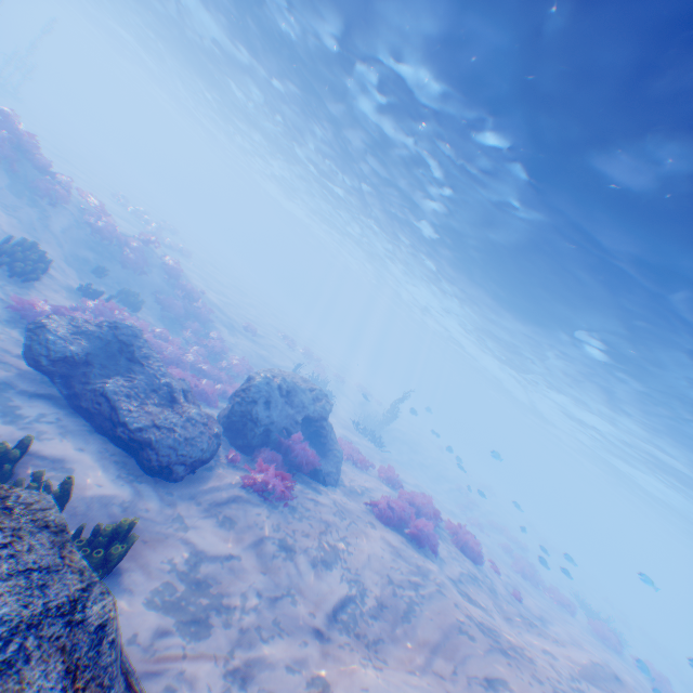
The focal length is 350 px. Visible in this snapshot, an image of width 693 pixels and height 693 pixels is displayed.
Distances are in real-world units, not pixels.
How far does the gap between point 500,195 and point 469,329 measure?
24617mm

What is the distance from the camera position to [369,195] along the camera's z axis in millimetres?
23812

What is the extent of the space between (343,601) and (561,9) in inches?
489

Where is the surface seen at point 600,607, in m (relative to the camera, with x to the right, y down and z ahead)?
(25.24, 25.99, 34.44)

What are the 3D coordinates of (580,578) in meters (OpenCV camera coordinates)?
(27.99, 27.73, 41.38)

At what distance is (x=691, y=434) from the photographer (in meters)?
18.5

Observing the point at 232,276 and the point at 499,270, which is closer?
the point at 499,270

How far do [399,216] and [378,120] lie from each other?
8403mm

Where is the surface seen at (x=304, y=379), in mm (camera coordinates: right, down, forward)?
(-1690, 1339, 14047)

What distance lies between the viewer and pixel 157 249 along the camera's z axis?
19.3 meters

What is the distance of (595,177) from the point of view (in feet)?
30.8

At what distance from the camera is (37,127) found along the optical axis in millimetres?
31266

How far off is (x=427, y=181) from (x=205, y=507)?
52.1 feet

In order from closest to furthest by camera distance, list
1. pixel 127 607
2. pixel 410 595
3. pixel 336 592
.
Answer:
pixel 127 607 → pixel 336 592 → pixel 410 595

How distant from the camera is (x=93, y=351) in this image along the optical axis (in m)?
8.23

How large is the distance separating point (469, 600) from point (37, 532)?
10.0 m

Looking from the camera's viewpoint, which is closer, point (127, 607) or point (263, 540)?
point (127, 607)

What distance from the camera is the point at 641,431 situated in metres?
23.9

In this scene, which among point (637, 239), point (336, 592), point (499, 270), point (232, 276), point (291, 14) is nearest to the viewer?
point (336, 592)

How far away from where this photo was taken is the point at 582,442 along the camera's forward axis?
43.5 metres

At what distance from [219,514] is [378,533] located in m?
4.79

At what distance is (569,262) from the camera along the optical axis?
13523 millimetres

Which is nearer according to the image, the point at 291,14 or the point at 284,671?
the point at 284,671
